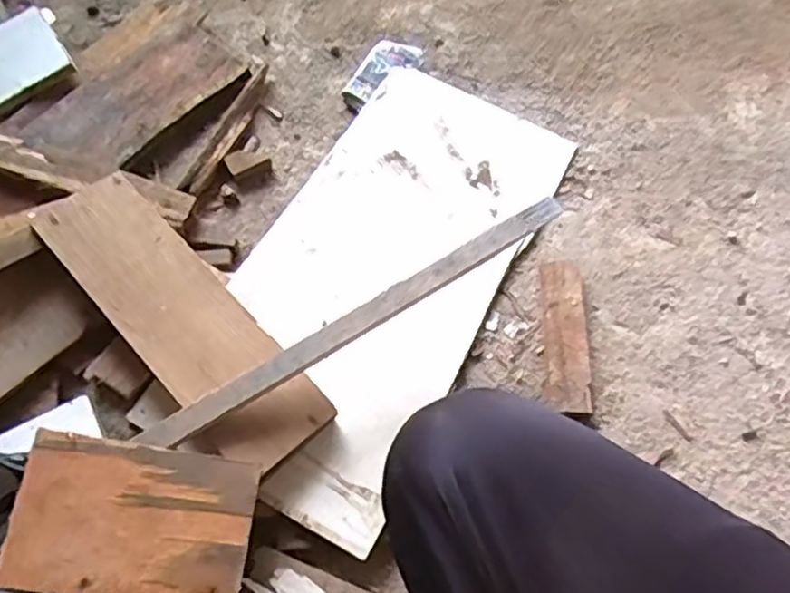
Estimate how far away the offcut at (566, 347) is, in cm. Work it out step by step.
Edge pixels: (561, 260), (569, 412)
Actual size ≈ 16.5 cm
Size in pixels = √((569 - 561)² + (412 - 260)²) = 152 px
Focal length ≈ 690 px
Distance = focal length × actual size / size in pixels = 690 × 16.5 / 152 = 74.9 cm
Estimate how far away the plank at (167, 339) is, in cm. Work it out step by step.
Edge pixels: (68, 196), (291, 450)
Actual size ≈ 33.2 cm
Size in pixels = √((291 - 68)² + (450 - 196)²) = 338 px
Distance = focal length × actual size / size in pixels = 690 × 33.2 / 338 = 67.8 cm
